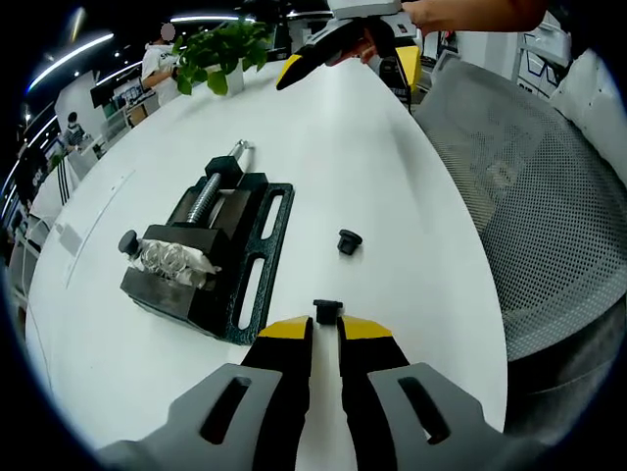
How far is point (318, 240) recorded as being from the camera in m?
0.17

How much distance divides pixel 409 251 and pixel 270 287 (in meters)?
0.11

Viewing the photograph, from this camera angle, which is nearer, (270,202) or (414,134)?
(270,202)

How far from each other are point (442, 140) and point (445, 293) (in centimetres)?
23.7

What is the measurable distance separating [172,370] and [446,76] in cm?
51.3

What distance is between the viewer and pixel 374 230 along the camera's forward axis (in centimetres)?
17.4

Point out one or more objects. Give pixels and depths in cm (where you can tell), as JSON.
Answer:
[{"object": "dark metal vise", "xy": [211, 250], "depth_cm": 11.6}, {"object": "black rubber stopper", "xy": [325, 310], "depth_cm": 12.1}, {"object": "mesh chair", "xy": [509, 196]}]

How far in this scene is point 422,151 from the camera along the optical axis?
259 mm

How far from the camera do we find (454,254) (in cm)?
15.3

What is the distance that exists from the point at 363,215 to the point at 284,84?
0.552ft

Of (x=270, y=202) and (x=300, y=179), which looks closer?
(x=270, y=202)

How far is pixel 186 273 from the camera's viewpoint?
0.10 meters

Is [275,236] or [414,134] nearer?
[275,236]

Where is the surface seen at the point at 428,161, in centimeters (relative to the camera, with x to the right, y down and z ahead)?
(14.6, -9.1, 24.3)

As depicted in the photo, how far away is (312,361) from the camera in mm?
109

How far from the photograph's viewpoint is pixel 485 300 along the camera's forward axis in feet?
0.40

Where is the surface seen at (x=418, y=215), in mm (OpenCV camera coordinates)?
(94, -13, 183)

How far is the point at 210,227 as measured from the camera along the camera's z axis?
0.507 feet
